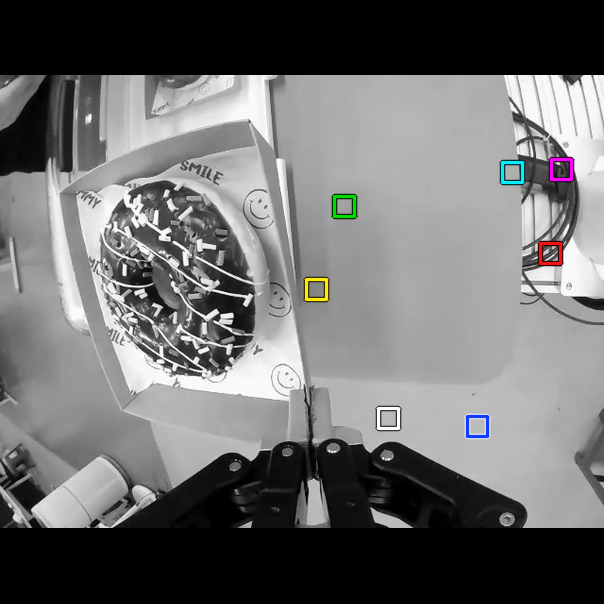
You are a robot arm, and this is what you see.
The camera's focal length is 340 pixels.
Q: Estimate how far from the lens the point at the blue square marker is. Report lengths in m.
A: 1.242 m.
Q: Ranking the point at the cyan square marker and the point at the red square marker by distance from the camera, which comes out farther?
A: The point at the red square marker.
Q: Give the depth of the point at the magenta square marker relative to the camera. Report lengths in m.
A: 0.347 m.
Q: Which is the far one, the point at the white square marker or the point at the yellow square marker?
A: The point at the white square marker.
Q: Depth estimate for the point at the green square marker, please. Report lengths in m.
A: 0.362 m.
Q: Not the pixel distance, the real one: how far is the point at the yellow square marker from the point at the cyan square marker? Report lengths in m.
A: 0.260 m.
